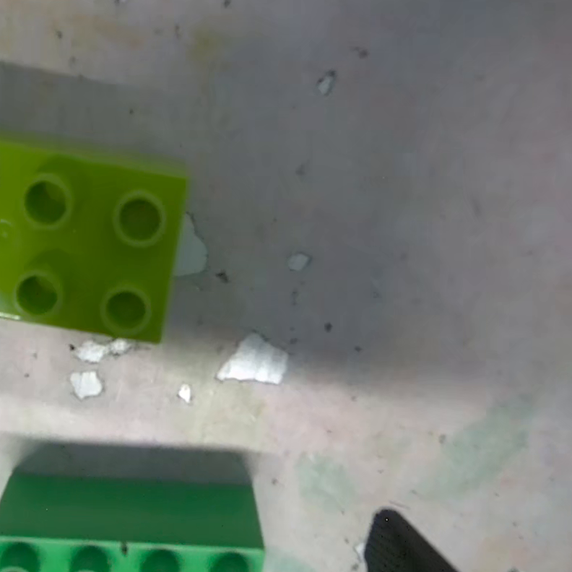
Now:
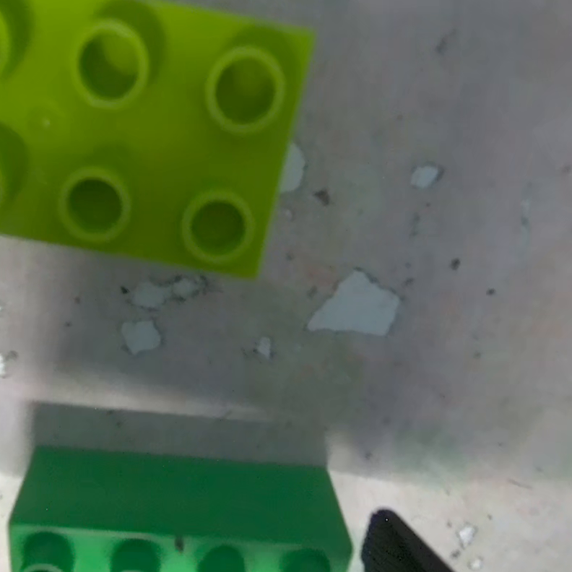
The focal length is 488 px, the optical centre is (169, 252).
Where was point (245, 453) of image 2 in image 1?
[174, 481]
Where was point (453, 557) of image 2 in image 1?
[353, 569]
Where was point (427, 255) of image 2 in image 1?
[305, 321]
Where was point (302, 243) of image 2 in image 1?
[209, 311]
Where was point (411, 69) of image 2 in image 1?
[280, 186]
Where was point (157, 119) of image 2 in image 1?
[82, 234]
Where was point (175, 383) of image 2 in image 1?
[115, 423]
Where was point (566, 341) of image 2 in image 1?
[421, 388]
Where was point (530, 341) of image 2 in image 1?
[393, 388]
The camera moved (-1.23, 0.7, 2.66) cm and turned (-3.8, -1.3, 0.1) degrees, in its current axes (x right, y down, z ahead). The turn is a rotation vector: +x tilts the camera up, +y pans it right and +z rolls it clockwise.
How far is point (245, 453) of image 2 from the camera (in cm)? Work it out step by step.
Same point in image 1: (174, 481)
Lens distortion: small, but non-square pixels can throw off triangulation
Depth ≈ 10.6 cm
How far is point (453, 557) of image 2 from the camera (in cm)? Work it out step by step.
Same point in image 1: (353, 569)
Lens distortion: small, but non-square pixels can throw off triangulation
Depth ≈ 11.6 cm
